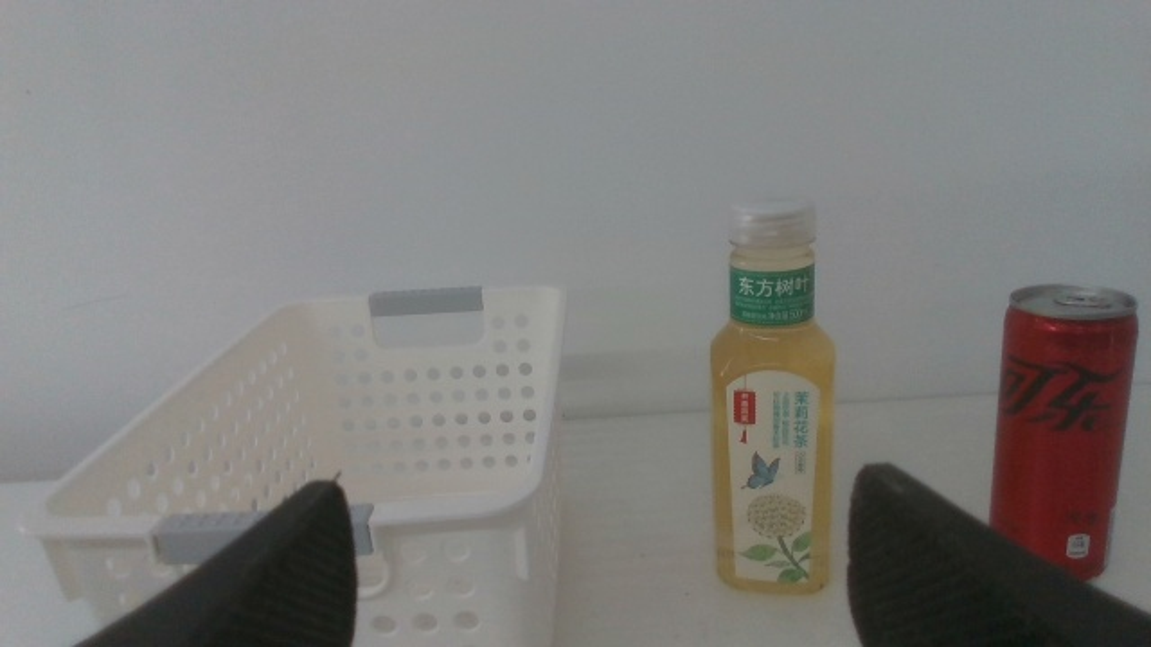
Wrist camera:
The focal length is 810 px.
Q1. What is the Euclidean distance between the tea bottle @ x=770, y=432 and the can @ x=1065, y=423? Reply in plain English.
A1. The straight-line distance between the tea bottle and the can is 13.3 centimetres.

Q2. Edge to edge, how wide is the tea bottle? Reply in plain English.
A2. A grasp on the tea bottle requires a jaw opening of about 5.6 centimetres.

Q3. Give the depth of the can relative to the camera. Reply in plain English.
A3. The can sits 37.5 centimetres from the camera.

